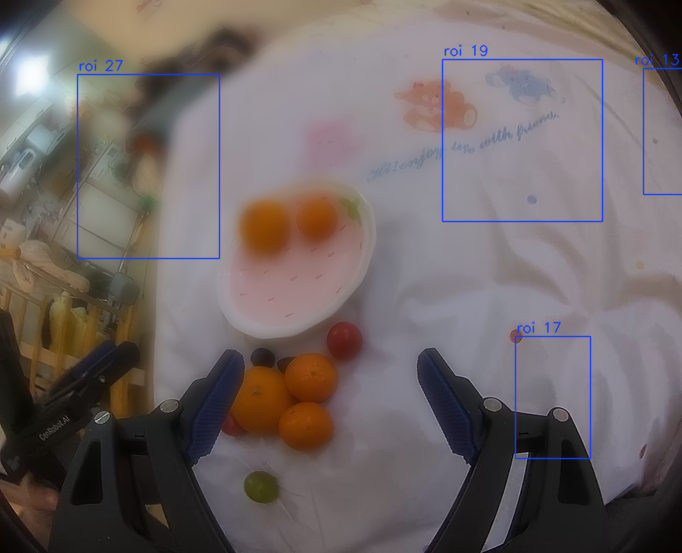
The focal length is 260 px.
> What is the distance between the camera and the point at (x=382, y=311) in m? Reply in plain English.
The point at (x=382, y=311) has a depth from the camera of 0.220 m.
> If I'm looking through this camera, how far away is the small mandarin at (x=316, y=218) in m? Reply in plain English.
From the viewpoint of this photo, the small mandarin at (x=316, y=218) is 0.269 m away.
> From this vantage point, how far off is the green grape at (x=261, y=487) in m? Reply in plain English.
From where the picture was taken, the green grape at (x=261, y=487) is about 0.170 m away.
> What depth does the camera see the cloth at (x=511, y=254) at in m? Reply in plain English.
From where the picture was taken, the cloth at (x=511, y=254) is about 0.181 m away.
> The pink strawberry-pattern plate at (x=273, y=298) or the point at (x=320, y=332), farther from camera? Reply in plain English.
In terms of distance to the camera, between the pink strawberry-pattern plate at (x=273, y=298) and the point at (x=320, y=332) the larger belongs to the pink strawberry-pattern plate at (x=273, y=298).
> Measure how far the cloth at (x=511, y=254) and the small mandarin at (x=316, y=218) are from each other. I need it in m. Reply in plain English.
The direct distance between the cloth at (x=511, y=254) and the small mandarin at (x=316, y=218) works out to 0.192 m.
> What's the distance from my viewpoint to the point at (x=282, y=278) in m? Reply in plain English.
The distance between the lens and the point at (x=282, y=278) is 0.293 m.
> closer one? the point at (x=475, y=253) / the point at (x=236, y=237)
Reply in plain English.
Comparing how far the point at (x=475, y=253) and the point at (x=236, y=237) are from the camera, the nearer is the point at (x=475, y=253).
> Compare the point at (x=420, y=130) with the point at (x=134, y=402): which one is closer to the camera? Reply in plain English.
Comparing the point at (x=420, y=130) with the point at (x=134, y=402), the nearer to the camera is the point at (x=420, y=130).
